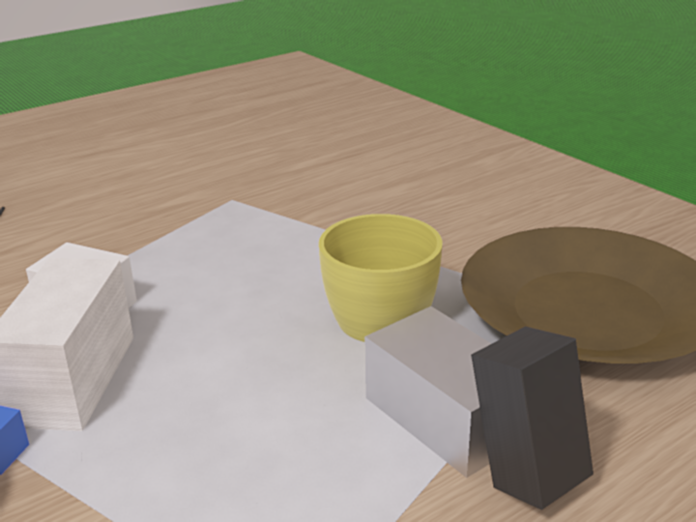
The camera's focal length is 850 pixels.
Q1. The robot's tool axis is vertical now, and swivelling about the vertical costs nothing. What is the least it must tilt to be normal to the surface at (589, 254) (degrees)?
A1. 27 deg

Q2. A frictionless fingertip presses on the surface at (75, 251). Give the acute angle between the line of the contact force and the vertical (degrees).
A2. 0 deg

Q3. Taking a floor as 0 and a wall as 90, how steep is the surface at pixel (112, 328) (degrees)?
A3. 90 deg

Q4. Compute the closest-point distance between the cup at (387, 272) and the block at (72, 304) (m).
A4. 0.13 m

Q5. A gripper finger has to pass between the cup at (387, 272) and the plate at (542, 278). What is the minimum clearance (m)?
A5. 0.02 m

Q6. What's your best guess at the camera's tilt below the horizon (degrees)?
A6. 30 deg

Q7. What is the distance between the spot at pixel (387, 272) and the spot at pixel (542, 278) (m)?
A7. 0.16 m

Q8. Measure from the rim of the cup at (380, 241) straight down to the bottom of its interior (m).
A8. 0.05 m

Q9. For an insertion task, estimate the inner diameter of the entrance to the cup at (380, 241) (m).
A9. 0.08 m

